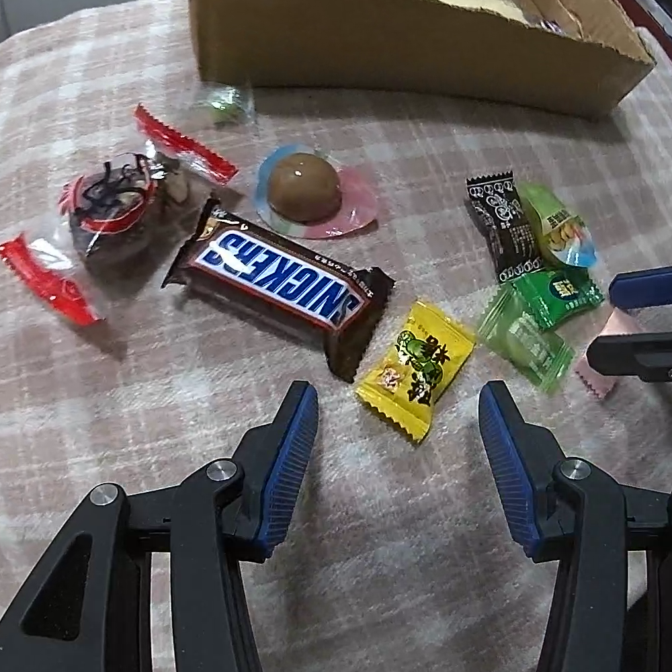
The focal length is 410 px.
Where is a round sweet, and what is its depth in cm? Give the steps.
Position in the image: (304, 184)
Edge pixels: (267, 188), (340, 188)
Apparent size = 340 - 267 = 73 px
Actual size ≈ 2.8 cm
Depth = focal length × actual size / apparent size = 410 × 2.8 / 73 = 15.7 cm
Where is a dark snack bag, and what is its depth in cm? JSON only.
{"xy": [318, 300], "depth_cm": 13.2}
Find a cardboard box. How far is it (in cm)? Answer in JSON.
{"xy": [263, 33], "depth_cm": 14.0}
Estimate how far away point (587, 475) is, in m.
0.073
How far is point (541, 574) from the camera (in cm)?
13.4
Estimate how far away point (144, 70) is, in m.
0.160
